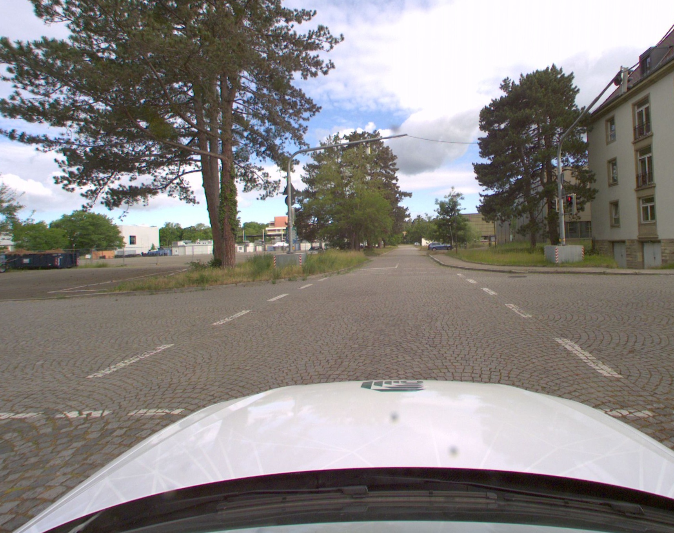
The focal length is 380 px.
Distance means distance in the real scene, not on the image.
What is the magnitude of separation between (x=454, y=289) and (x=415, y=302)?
7.98ft

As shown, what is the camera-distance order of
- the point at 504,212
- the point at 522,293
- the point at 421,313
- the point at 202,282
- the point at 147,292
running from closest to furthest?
the point at 421,313, the point at 522,293, the point at 147,292, the point at 202,282, the point at 504,212

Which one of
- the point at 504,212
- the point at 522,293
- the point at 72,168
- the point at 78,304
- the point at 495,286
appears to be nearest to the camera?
the point at 522,293

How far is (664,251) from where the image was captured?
22.9 metres

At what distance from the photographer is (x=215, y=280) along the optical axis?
16.5m

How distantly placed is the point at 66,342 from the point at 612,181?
35.8m

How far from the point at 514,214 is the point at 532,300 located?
77.6 feet

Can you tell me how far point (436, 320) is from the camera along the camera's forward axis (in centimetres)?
696

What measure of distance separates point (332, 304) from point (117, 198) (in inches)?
719

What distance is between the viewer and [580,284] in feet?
35.7

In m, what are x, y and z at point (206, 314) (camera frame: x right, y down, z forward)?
(-2.99, 1.08, 9.59)

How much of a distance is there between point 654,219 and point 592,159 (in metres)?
8.75

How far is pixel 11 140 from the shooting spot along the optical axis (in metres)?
15.6

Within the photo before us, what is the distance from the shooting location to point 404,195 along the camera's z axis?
59.6 m

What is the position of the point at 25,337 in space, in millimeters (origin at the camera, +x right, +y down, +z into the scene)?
(-5799, 1275, 8210)

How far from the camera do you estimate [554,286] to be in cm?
1080

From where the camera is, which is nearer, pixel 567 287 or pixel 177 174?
pixel 567 287

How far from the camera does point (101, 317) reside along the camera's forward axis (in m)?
10.1

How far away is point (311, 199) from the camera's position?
49.9 m

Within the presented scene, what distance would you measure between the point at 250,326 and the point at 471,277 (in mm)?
10025

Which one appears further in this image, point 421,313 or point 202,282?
point 202,282

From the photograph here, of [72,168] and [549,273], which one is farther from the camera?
[72,168]

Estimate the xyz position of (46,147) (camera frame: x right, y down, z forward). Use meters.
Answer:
(-10.69, -4.44, 15.51)
